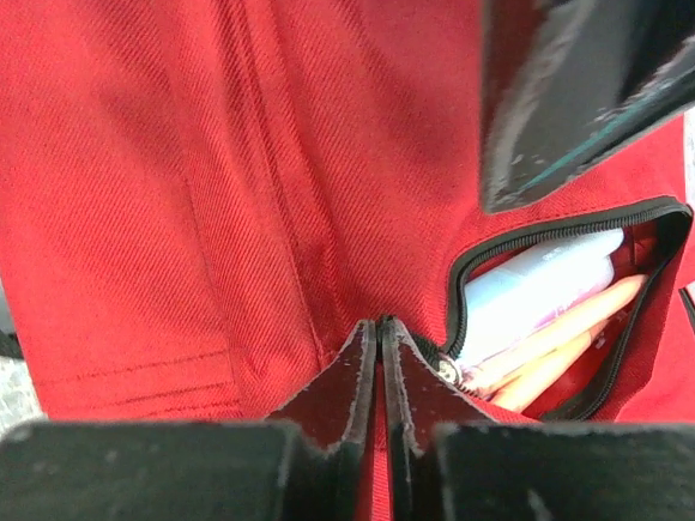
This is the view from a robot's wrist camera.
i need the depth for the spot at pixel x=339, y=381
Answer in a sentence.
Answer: Along the camera's viewing axis, the spot at pixel x=339, y=381 is 96 millimeters out.
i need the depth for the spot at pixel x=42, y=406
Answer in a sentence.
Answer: Along the camera's viewing axis, the spot at pixel x=42, y=406 is 172 millimeters out.
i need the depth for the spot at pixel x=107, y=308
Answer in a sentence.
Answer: Along the camera's viewing axis, the spot at pixel x=107, y=308 is 166 millimeters out.
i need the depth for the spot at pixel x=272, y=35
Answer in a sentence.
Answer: Along the camera's viewing axis, the spot at pixel x=272, y=35 is 140 millimeters out.
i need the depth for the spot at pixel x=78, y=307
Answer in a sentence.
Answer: Along the camera's viewing axis, the spot at pixel x=78, y=307 is 166 millimeters out.
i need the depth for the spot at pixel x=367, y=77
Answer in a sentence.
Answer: Along the camera's viewing axis, the spot at pixel x=367, y=77 is 137 millimeters out.
